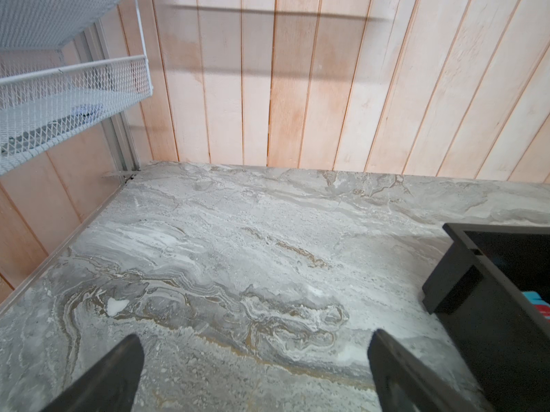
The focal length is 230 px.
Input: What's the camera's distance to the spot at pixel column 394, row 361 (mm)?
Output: 79 millimetres
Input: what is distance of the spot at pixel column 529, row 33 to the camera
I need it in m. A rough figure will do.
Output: 0.40 metres
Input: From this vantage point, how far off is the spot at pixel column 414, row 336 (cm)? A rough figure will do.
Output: 22 centimetres
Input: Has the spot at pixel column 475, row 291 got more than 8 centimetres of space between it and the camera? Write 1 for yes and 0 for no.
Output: 1
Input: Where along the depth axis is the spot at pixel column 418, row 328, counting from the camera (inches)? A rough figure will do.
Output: 9 inches
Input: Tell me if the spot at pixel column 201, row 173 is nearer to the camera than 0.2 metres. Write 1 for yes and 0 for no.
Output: 0
